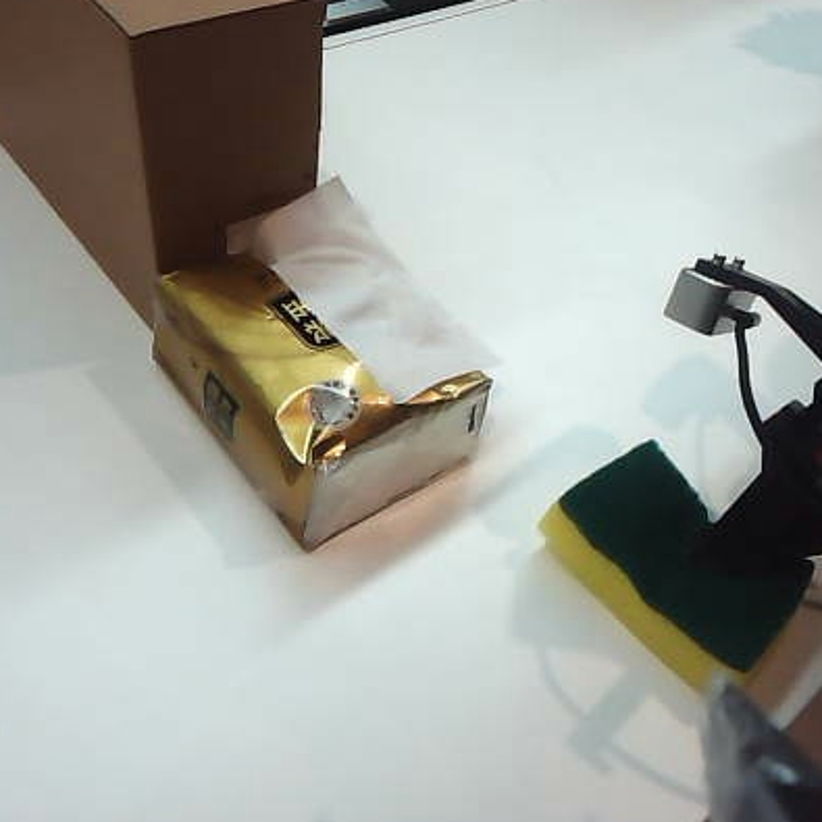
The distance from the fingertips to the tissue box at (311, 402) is 12 inches.
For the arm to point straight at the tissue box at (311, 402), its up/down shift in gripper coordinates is 5 inches down.
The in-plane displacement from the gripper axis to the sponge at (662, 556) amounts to 4 inches right and 8 inches down.
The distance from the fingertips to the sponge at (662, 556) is 13 inches.
